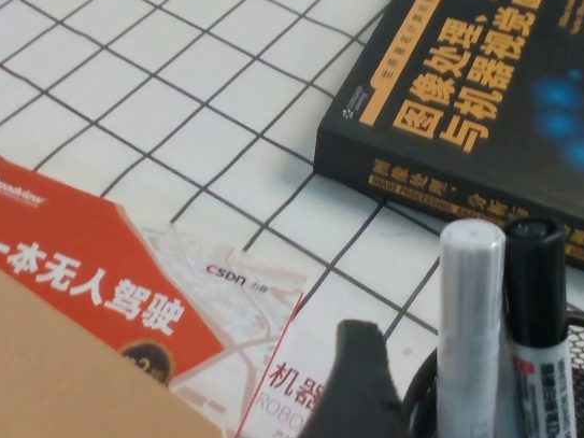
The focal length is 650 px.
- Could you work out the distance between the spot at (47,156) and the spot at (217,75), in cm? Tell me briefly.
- 10.4 cm or so.
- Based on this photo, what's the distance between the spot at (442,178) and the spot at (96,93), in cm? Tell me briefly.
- About 19.5 cm.
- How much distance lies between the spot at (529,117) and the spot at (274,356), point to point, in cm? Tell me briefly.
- Just about 16.9 cm.
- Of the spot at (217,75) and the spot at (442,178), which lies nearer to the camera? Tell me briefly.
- The spot at (442,178) is closer.
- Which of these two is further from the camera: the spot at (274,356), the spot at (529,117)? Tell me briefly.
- I think the spot at (529,117).
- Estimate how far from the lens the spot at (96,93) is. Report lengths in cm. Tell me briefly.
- 36.3 cm or so.
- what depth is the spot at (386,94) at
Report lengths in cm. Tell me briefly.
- Close to 33.2 cm.
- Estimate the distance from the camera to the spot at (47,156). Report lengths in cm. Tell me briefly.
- About 34.1 cm.
